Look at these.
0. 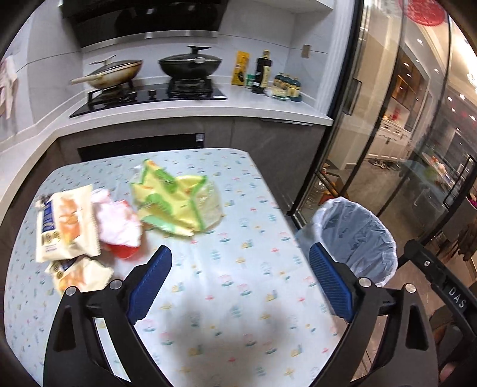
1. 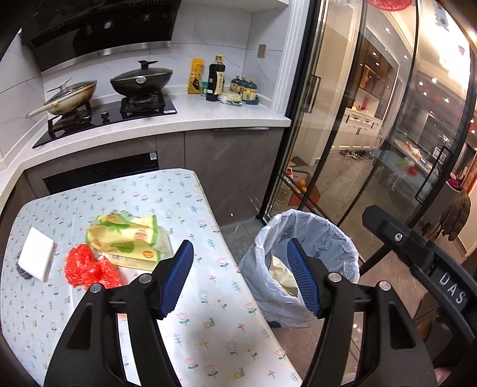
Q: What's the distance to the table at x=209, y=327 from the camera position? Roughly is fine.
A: 22 centimeters
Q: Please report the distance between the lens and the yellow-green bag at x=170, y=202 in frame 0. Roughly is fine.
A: 28 centimeters
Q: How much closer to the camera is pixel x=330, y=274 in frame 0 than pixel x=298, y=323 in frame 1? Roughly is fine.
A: 22 centimeters
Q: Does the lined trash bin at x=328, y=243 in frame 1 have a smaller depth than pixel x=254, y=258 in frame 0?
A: No
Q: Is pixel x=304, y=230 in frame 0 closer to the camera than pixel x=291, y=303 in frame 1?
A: No
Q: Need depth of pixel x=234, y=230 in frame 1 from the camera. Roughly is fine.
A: 130 centimeters
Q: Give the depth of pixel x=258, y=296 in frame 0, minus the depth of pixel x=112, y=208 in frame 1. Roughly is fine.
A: -13 centimeters
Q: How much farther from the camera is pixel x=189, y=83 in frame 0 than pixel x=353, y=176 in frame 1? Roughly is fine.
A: 13 centimeters
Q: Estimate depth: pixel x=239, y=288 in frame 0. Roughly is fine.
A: 25 centimeters
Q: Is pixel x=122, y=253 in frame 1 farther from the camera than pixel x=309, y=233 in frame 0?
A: No
